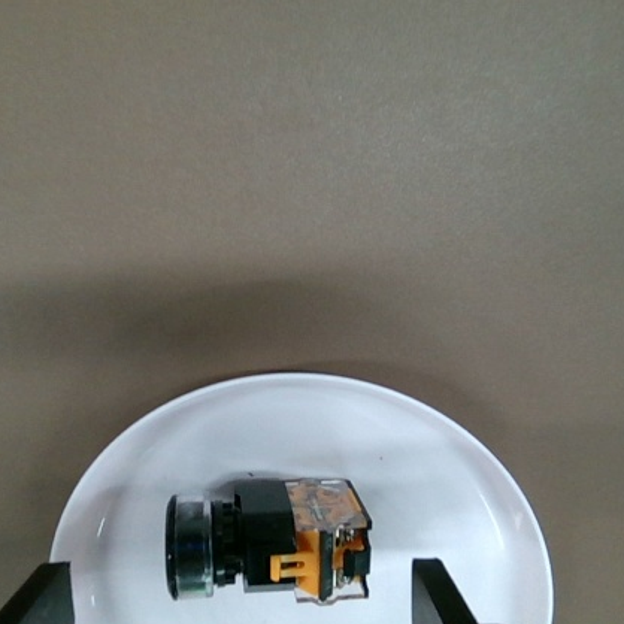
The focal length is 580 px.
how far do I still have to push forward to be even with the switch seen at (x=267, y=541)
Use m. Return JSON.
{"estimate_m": 0.021}
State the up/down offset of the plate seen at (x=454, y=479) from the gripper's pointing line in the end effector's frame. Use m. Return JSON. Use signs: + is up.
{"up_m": 0.010}
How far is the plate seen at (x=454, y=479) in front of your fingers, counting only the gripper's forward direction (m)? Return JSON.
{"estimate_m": 0.048}
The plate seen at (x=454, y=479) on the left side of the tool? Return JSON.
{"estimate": false}
